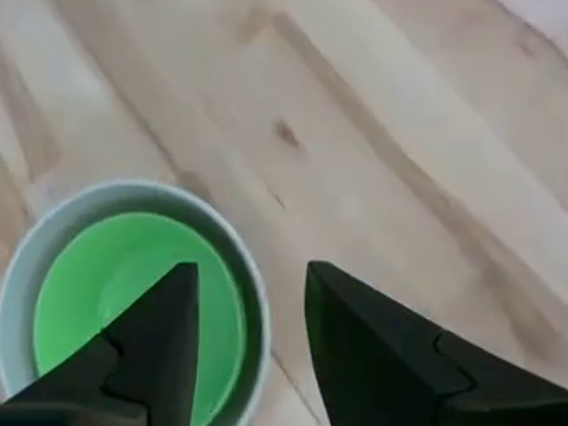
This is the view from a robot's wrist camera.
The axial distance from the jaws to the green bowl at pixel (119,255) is 202 mm.
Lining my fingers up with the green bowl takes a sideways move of 65 mm to the left.
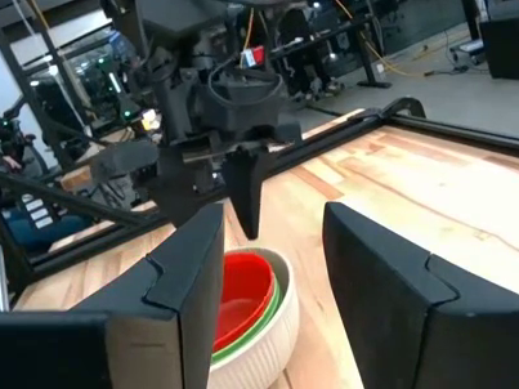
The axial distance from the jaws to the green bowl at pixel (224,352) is 128 mm.
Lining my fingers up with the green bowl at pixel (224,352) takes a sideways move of 23 mm to the left.
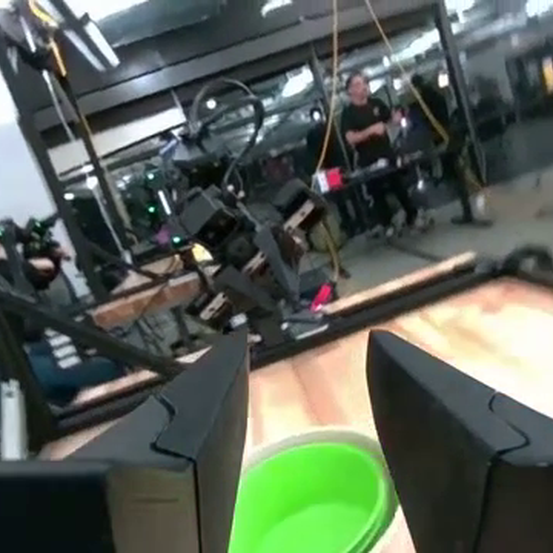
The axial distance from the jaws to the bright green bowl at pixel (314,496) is 184 mm.
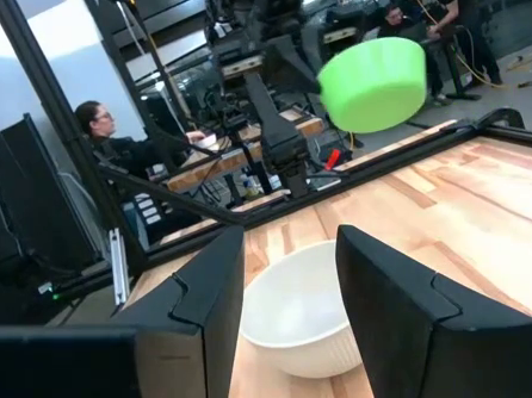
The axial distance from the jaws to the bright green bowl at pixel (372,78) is 266 mm.
